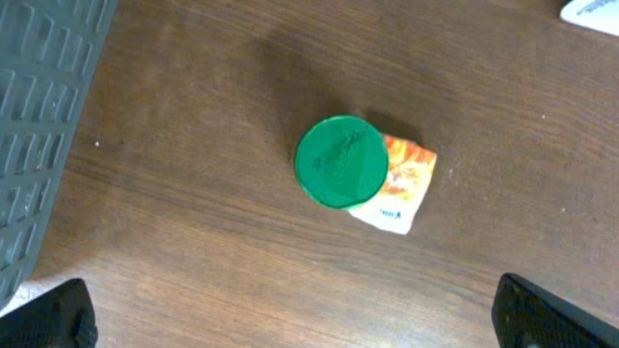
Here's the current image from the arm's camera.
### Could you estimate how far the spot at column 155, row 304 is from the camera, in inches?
14 inches

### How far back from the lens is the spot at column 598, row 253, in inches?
15 inches

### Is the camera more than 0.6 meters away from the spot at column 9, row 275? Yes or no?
no

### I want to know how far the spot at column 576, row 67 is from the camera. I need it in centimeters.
38 centimeters

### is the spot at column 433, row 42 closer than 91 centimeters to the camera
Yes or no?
yes

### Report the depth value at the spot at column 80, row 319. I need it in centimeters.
9 centimeters

